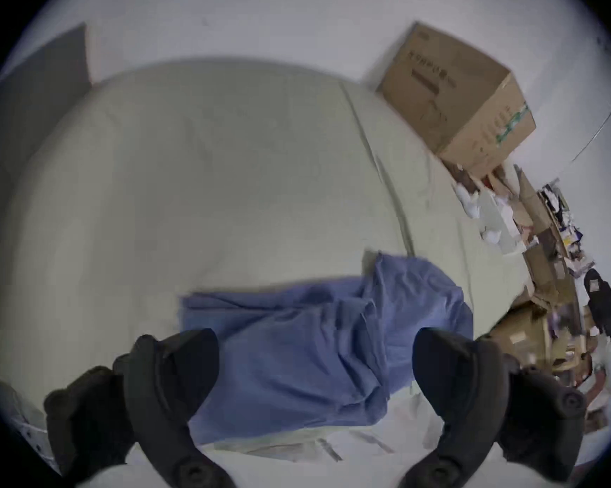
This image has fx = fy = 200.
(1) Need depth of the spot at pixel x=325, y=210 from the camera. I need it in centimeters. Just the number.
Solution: 30.3
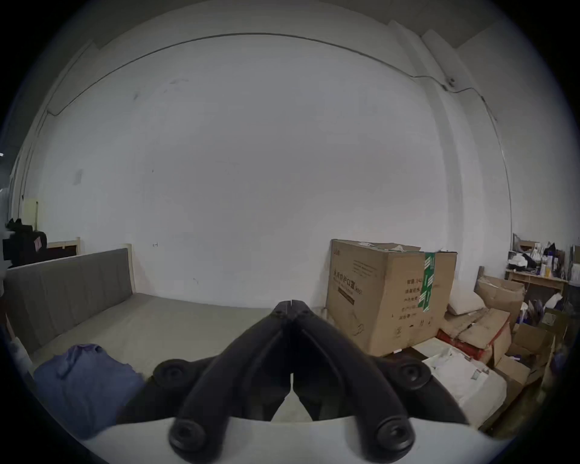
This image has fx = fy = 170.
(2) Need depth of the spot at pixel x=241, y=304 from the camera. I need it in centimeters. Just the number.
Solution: 109.1
